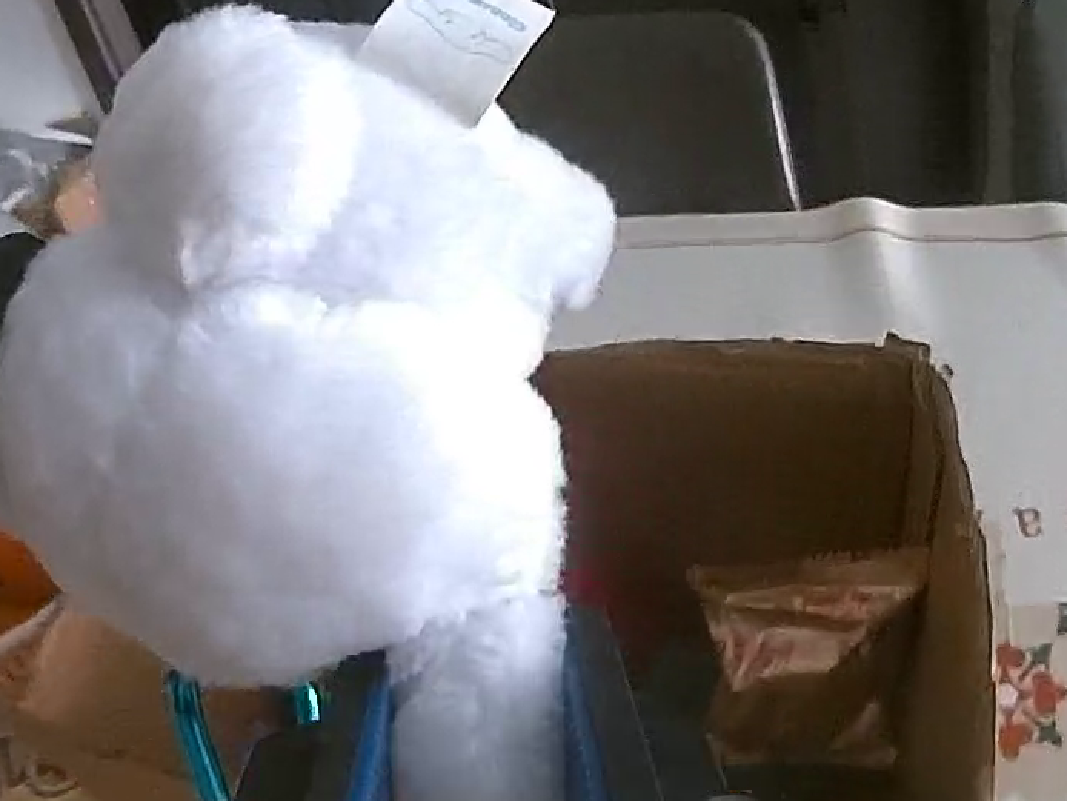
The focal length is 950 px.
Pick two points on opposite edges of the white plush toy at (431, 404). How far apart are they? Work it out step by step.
Physical size ≈ 8.1 cm
Endpoints: (218, 683), (598, 188)
Apparent size = √((598 − 218)² + (683 − 188)²) = 624 px
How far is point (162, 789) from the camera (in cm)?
20.6
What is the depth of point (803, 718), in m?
0.26
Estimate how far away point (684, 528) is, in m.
0.30
